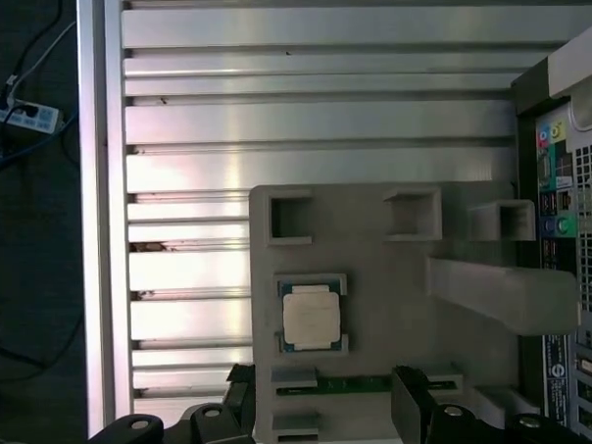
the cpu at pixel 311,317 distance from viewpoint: 29.3 centimeters
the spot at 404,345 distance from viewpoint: 30.8 centimeters
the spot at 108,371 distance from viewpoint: 31.3 centimeters
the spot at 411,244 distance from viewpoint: 31.1 centimeters
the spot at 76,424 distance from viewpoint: 111.7 centimeters
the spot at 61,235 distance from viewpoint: 111.7 centimeters
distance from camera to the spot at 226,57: 32.0 centimeters
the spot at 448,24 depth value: 32.2 centimeters
